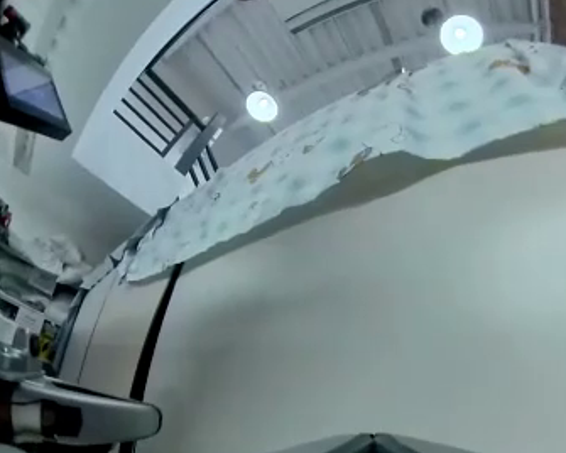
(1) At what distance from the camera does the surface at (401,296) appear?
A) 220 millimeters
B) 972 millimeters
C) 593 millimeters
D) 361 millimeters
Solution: A
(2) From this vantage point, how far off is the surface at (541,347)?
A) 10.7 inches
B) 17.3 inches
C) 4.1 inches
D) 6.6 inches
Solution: C
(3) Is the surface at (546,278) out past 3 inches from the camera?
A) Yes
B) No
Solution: A
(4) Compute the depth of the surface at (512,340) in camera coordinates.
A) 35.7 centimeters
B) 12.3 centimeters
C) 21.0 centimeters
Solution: B
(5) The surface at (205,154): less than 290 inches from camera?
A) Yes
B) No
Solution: A
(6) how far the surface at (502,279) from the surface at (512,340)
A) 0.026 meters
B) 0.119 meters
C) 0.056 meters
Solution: C
